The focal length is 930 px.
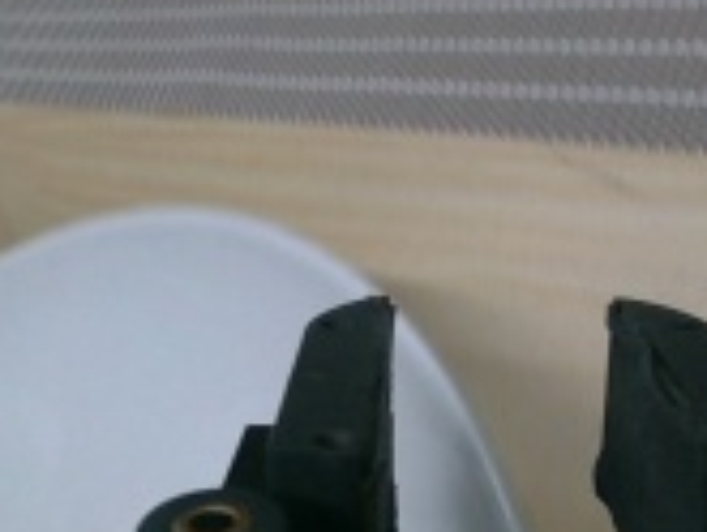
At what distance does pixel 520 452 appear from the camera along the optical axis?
15.7 cm

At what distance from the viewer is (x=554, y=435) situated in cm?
15.5

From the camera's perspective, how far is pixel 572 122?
0.190 m

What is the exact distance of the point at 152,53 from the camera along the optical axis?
292 mm

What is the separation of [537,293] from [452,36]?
80 mm

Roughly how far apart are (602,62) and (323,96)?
0.073 m

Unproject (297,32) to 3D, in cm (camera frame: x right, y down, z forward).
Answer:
(-1.4, -6.3, 25.7)

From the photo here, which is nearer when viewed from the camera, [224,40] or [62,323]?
[62,323]

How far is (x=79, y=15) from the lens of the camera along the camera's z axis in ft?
1.089

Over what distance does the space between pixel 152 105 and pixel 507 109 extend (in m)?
0.118

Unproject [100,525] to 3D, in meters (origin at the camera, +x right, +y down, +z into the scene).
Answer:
(-0.048, 0.050, 0.181)

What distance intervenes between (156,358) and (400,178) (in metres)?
0.067

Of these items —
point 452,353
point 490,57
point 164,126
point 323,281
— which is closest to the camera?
point 323,281

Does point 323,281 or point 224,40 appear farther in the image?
point 224,40

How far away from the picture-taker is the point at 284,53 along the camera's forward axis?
25.6cm

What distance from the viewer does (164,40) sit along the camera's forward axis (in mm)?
292

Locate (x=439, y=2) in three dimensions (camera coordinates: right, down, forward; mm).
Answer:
(22, -65, 234)

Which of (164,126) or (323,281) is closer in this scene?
(323,281)

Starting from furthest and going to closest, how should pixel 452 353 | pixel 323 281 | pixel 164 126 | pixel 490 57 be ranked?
pixel 164 126, pixel 490 57, pixel 452 353, pixel 323 281

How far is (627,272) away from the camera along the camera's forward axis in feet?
0.542

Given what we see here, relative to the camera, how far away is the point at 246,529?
0.068 metres

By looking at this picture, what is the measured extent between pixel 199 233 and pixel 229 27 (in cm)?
12.2
